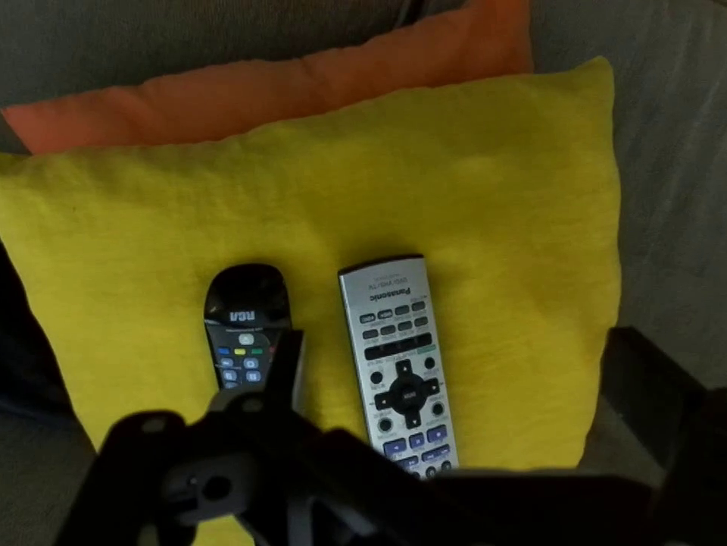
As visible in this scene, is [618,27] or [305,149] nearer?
[305,149]

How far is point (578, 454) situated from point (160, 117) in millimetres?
399

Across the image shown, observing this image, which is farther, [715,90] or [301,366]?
[715,90]

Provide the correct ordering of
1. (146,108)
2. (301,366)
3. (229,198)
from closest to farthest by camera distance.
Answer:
(301,366) → (229,198) → (146,108)

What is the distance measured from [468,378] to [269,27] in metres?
0.374

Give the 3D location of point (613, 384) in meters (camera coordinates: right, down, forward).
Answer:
(0.070, 0.031, 0.157)

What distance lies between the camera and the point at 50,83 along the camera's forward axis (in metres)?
0.515

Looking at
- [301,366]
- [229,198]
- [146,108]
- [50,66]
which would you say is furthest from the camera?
[50,66]

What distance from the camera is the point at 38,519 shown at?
0.471m

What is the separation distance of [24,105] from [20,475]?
32.0 centimetres

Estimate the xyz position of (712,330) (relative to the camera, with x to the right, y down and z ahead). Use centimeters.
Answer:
(37.2, 6.1, 59.9)

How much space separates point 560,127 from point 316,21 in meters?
0.277

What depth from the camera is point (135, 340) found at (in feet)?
1.106

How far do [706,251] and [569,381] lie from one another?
0.305 meters

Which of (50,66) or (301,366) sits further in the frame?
(50,66)

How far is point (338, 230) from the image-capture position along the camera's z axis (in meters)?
0.318

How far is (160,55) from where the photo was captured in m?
0.514

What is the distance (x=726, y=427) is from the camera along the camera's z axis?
0.344ft

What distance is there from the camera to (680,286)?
1.914ft

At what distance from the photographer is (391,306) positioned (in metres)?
0.313

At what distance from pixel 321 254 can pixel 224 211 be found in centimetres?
6.1

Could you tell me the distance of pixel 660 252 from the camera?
57.3 centimetres

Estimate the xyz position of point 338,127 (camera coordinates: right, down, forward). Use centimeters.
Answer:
(-1.5, -8.8, 33.9)
